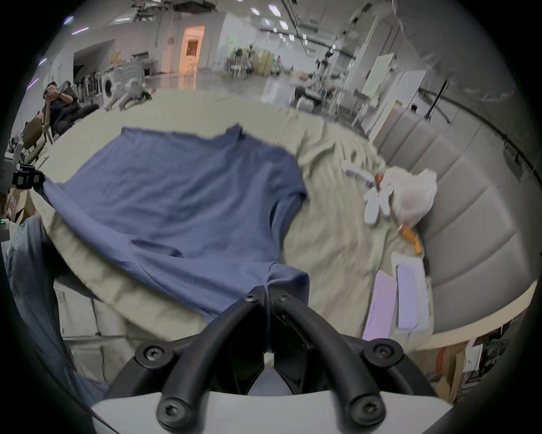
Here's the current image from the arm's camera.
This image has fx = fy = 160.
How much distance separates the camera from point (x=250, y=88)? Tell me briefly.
Depth: 317.9 centimeters.

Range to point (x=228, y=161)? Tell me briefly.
About 37.5 centimeters.

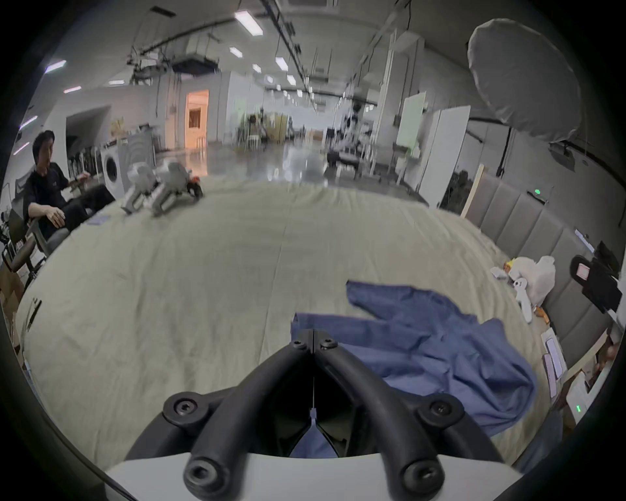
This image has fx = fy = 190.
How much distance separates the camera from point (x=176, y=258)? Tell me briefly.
Depth: 33.2 centimeters.

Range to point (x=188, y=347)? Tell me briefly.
About 19.7 centimeters.

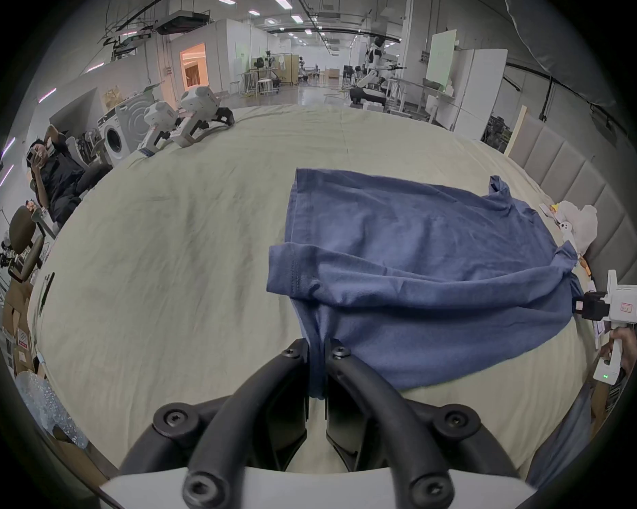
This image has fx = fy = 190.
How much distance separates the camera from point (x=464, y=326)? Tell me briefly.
Depth: 14.8 centimeters.

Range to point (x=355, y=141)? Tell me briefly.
About 40.6 centimeters.

